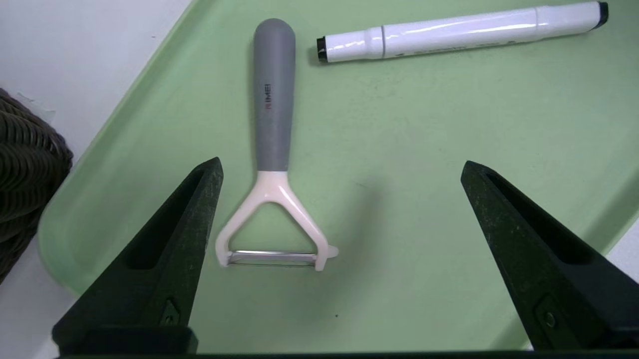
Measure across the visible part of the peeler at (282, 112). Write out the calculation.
True size ~ 13.9 cm
Edge pixels: (276, 265), (287, 23)
Size in pixels = sqrt((287 - 276)**2 + (265 - 23)**2) = 242 px
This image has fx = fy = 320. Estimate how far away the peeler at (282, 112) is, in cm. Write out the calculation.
Distance from the camera = focal length * true size / size in pixels = 320 * 13.9 / 242 = 18.4 cm
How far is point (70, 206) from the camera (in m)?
0.20
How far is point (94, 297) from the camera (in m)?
0.07
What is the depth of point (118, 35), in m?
0.21
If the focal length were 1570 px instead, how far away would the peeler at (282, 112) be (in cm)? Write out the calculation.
Distance from the camera = focal length * true size / size in pixels = 1570 * 13.9 / 242 = 90.2 cm
